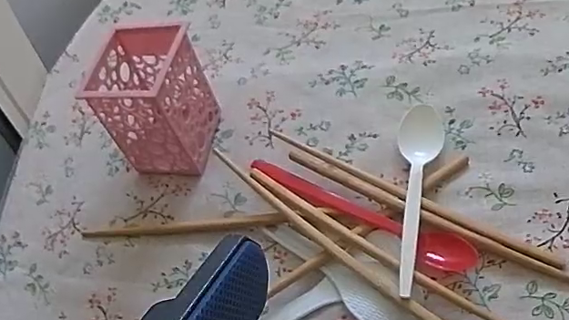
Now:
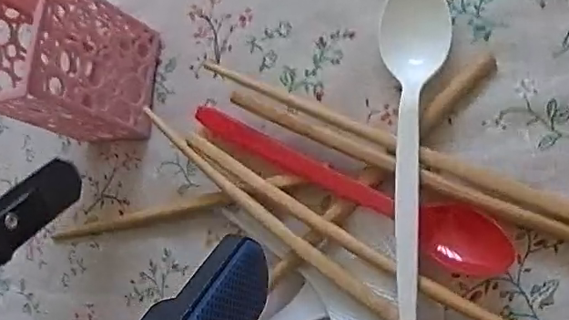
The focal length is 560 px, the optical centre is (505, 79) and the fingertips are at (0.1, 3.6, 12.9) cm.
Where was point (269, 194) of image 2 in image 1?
[314, 214]
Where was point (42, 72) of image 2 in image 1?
[165, 91]
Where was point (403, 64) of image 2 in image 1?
[412, 153]
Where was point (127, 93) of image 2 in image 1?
[196, 139]
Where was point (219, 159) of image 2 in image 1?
[277, 190]
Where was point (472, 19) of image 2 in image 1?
[454, 137]
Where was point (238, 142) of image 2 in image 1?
[287, 185]
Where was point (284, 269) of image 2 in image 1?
[310, 266]
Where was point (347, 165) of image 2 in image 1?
[370, 205]
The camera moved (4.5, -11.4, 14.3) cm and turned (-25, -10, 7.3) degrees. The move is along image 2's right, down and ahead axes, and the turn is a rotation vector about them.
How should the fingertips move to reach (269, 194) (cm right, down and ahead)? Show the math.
In image 1: (314, 214)
Lens distortion: noticeable, but triangulation still works here
Without the rotation = (314, 214) rotated by (25, 10, -7.3) degrees = (423, -19)
Shift in y = -19 − 194 = -213 px
Pixels from centre = -19 − 79 = -98 px
Depth = (focal length × move down − pixels from centre × move ahead) / shift = (560 × (-11.4) − (-98) × 14.3) / (-213) = (-6384 − (-1401.4)) / (-213) = -4982.6 / (-213) = 23.4 cm
Right of the camera ≈ -10.7 cm
Down from the camera ≈ 5.2 cm
Offset = (right, down, depth) − fingertips = (-10.7, 5.2, 23.4) − (0.1, 3.6, 12.9) = (-10.8, 1.6, 10.5) cm
If I closed now, would that point be between the fingertips? no
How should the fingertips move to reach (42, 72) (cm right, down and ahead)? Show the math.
In image 1: (165, 91)
Lens distortion: too large to triangulate
Depth by eye ≈ 20.5 cm
Right of the camera ≈ -22.8 cm
Down from the camera ≈ -0.4 cm
Offset = (right, down, depth) − fingertips = (-22.8, -0.4, 20.5) − (0.1, 3.6, 12.9) = (-22.9, -4.0, 7.6) cm
If I closed now, would that point be between the fingertips? no
